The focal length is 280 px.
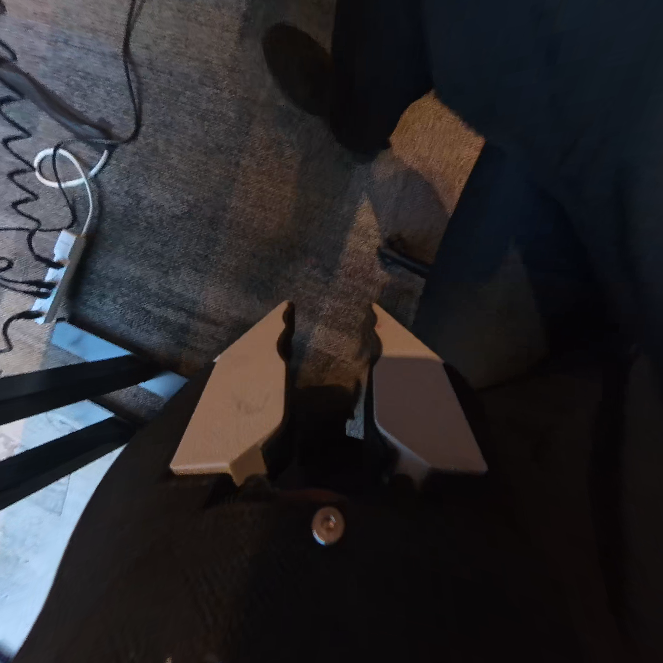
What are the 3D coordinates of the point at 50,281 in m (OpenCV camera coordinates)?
(-0.763, -0.136, 0.755)

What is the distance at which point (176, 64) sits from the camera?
0.69 metres

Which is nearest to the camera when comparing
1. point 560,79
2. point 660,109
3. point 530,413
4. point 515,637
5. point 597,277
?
point 515,637

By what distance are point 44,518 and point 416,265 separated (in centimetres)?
134.6

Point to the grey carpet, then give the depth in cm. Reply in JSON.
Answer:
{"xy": [201, 222], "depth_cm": 71.6}

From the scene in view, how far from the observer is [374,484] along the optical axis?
0.426ft

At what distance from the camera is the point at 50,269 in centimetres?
75.8

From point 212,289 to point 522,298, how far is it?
2.272ft

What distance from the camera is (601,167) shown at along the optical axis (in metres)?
0.13

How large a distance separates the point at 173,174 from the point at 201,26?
349mm

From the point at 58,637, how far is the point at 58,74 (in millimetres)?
1233

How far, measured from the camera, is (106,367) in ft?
2.15

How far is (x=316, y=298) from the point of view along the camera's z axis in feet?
2.24

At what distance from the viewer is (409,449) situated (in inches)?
2.61

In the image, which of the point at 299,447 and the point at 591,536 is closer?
the point at 591,536

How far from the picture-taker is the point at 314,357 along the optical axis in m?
0.70

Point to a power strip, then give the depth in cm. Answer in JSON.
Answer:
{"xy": [64, 272], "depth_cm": 74.8}

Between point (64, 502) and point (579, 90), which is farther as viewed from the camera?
point (64, 502)

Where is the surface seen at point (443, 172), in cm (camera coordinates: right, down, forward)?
(24.6, -34.9, 61.2)
